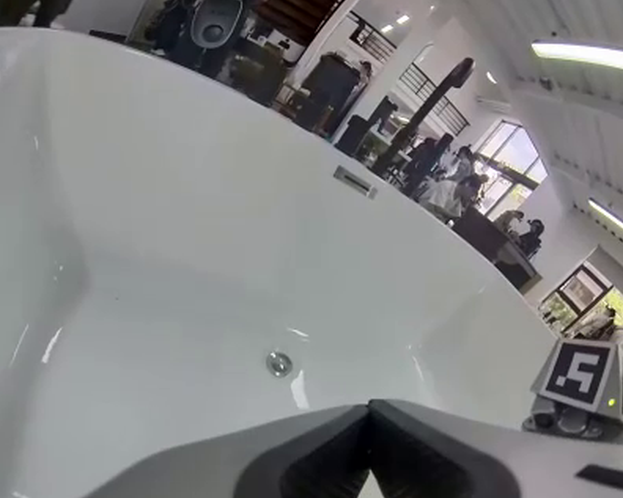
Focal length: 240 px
**Question:** Guess how far the drain located at (x=280, y=362) is from the lens. Round it. Answer in a sentence.
**Answer:** The camera is 56 cm from the drain located at (x=280, y=362).

**Question:** How far from the camera would you say the spot at pixel (x=527, y=368) is? Round it. Tell me briefly.
**Answer:** Close to 47 cm.

**Question:** What distance separates the spot at pixel (x=530, y=319) from the camera? Round it. Tell me briefly.
**Answer:** Looks like 50 cm.

**Question:** Depth check: which is nearer the camera, the spot at pixel (x=334, y=156) or the spot at pixel (x=361, y=338)? Tell me briefly.
**Answer:** The spot at pixel (x=334, y=156).

**Question:** In this picture, how far from the camera is the spot at pixel (x=403, y=263)? Round it. Tell me briefly.
**Answer:** Roughly 59 cm.

**Question:** Please give distance of the drain located at (x=280, y=362) from the spot at pixel (x=403, y=263). Round it. Answer in a sentence.
**Answer:** It's about 41 cm.

